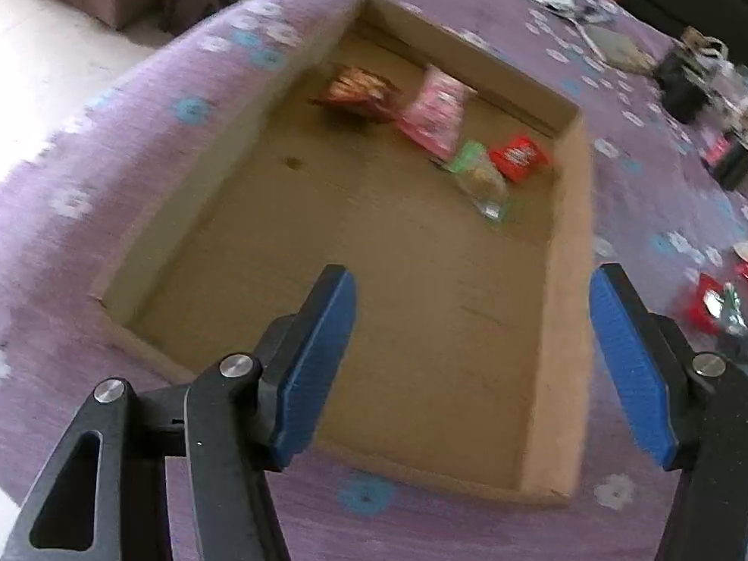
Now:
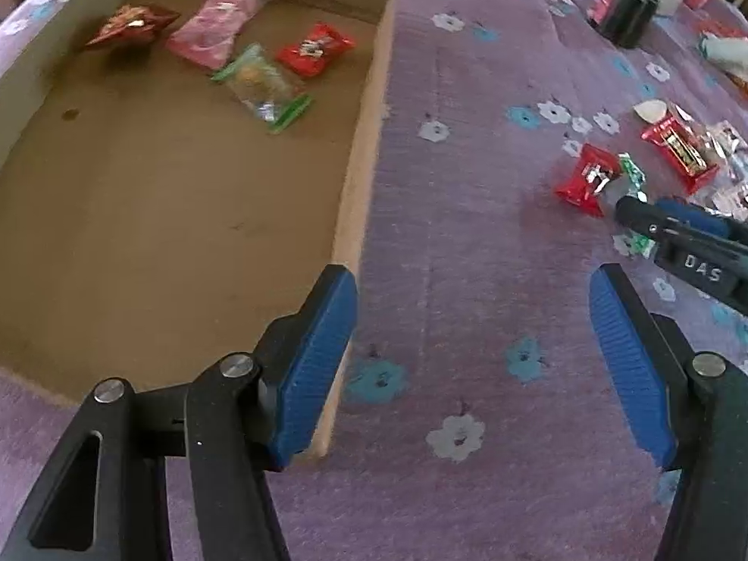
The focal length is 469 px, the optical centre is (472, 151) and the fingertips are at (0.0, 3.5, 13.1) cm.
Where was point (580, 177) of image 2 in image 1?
[698, 300]
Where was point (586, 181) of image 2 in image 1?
[702, 303]
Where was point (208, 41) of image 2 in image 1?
[435, 129]
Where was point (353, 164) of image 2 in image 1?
[556, 270]
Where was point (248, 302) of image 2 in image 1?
[479, 377]
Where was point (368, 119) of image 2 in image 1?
[569, 232]
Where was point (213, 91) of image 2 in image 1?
[437, 177]
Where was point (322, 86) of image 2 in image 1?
[521, 192]
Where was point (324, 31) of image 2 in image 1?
[527, 142]
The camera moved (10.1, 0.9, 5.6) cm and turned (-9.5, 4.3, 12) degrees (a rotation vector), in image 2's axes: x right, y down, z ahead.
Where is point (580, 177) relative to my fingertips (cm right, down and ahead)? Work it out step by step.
In image 1: (698, 300)
Lens distortion: too large to triangulate
Estimated depth: about 29.0 cm
Right of the camera: about 6.8 cm
Down from the camera: about 1.7 cm
Offset = (right, down, depth) - fingertips = (6.8, 1.7, 29.0) - (0.0, 3.5, 13.1) = (6.8, -1.8, 15.9) cm
Between the fingers? no
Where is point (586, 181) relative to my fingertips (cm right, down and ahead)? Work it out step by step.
In image 1: (702, 303)
Lens distortion: too large to triangulate
Estimated depth: about 28.7 cm
Right of the camera = (x - centre x) * depth / focal length = (586 - 472) * 28.7 / 469 = 7.0 cm
Down from the camera = (y - centre y) * depth / focal length = (181 - 151) * 28.7 / 469 = 1.8 cm
Offset = (right, down, depth) - fingertips = (7.0, 1.8, 28.7) - (0.0, 3.5, 13.1) = (7.0, -1.7, 15.6) cm
Between the fingers? no
